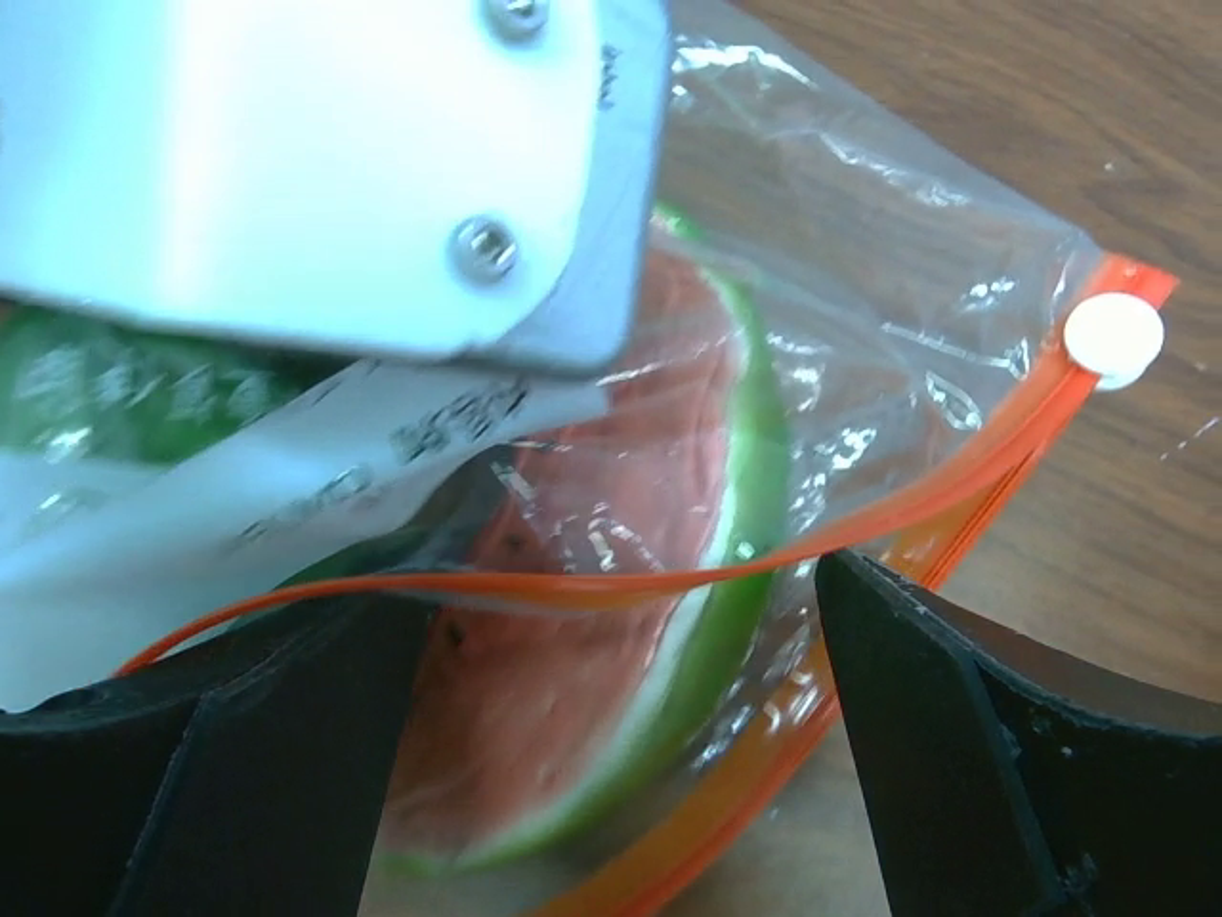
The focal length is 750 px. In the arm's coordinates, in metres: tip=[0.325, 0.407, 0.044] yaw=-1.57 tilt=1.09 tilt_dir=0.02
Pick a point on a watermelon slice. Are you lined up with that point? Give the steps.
Watermelon slice: at (571, 707)
Where the gripper would land if lowered vertically: (619, 560)
Gap right in the image ≈ -0.009 m
Gap up in the image ≈ -0.027 m
Image right, in the arm's axes = (cos(yaw), sin(yaw)) = (cos(-1.57), sin(-1.57)) = (0.001, -1.000)
Image up, in the arm's axes = (-sin(yaw), cos(yaw)) = (1.000, 0.001)
Move = gap right * image right + gap up * image up = -0.009 * (0.001, -1.000) + (-0.027) * (1.000, 0.001) = (-0.027, 0.009) m
Target = tip + move = (0.325, 0.407) + (-0.027, 0.009) = (0.298, 0.416) m
Length of the move = sqrt((-0.027)^2 + 0.009^2) = 0.028 m
Lined up (within 0.02 m)? 0.028 >= 0.02, so no
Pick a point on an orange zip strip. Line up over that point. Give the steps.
Orange zip strip: at (995, 459)
Where the gripper would land if lowered vertically: (619, 560)
Gap right in the image ≈ 0.084 m
Gap up in the image ≈ 0.025 m
Image right, in the arm's axes = (cos(yaw), sin(yaw)) = (cos(-1.57), sin(-1.57)) = (0.001, -1.000)
Image up, in the arm's axes = (-sin(yaw), cos(yaw)) = (1.000, 0.001)
Move = gap right * image right + gap up * image up = 0.084 * (0.001, -1.000) + 0.025 * (1.000, 0.001) = (0.025, -0.084) m
Target = tip + move = (0.325, 0.407) + (0.025, -0.084) = (0.350, 0.323) m
Length of the move = sqrt(0.025^2 + (-0.084)^2) = 0.088 m
Already lined up (within 0.02 m)? 0.088 >= 0.02, so no
